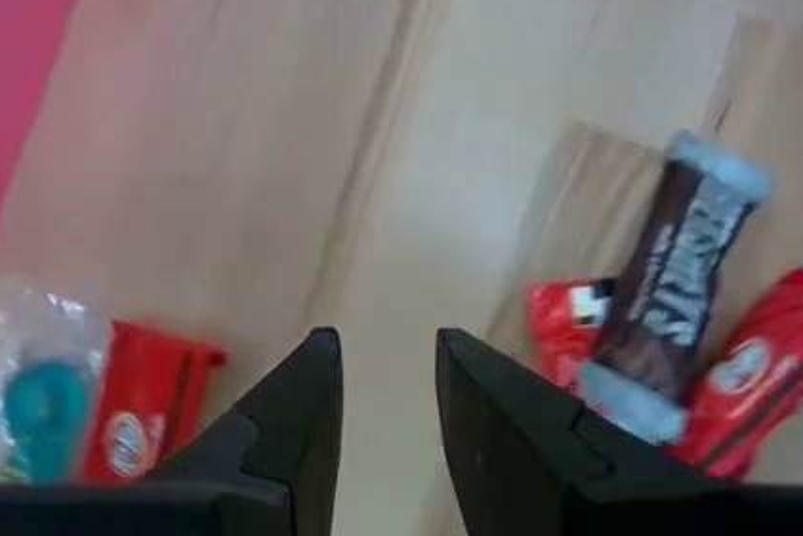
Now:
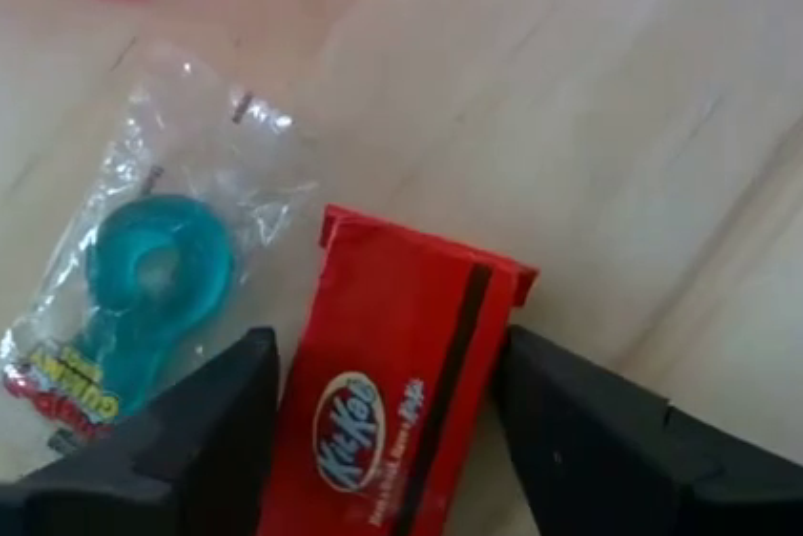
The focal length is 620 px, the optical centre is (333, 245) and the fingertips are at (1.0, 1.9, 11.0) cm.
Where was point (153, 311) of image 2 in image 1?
[46, 430]
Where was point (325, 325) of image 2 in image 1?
[111, 387]
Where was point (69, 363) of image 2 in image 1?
[8, 474]
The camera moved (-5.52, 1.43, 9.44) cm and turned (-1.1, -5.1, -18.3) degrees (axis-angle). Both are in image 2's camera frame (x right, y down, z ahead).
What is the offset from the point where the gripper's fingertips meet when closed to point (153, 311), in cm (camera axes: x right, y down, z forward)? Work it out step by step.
In image 1: (46, 430)
Lens distortion: too large to triangulate
Depth ≈ 11.0 cm
Right of the camera = (x − centre x) × depth / focal length = (153 − 333) × 11.0 / 620 = -3.2 cm
Down from the camera = (y − centre y) × depth / focal length = (311 − 245) × 11.0 / 620 = 1.2 cm
From the fingertips = (right, down, depth) − fingertips = (-3.2, 1.2, 11.0) − (1.0, 1.9, 11.0) = (-4.2, -0.7, 0.0) cm
Between the fingers? maybe
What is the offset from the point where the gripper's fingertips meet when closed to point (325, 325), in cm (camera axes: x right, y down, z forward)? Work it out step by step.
In image 1: (111, 387)
Lens distortion: small
With the camera's turn undone = (111, 387) rotated by (1.1, 5.1, 18.3) degrees = (141, 305)
Shift in x = 141 − 325 = -184 px
Pixels from centre = 141 − 333 = -192 px
Depth = (focal length × move right − pixels from centre × move ahead) / shift = (620 × (-5.52) − (-192) × 9.44) / (-184) = (-3422.4 − (-1812.48)) / (-184) = -1609.92 / (-184) = 8.7 cm
Right of the camera = (x − centre x) × depth / focal length = (325 − 333) × 8.7 / 620 = -0.1 cm
Down from the camera = (y − centre y) × depth / focal length = (325 − 245) × 8.7 / 620 = 1.1 cm
From the fingertips = (right, down, depth) − fingertips = (-0.1, 1.1, 8.7) − (1.0, 1.9, 11.0) = (-1.1, -0.8, -2.3) cm
Between the fingers? maybe
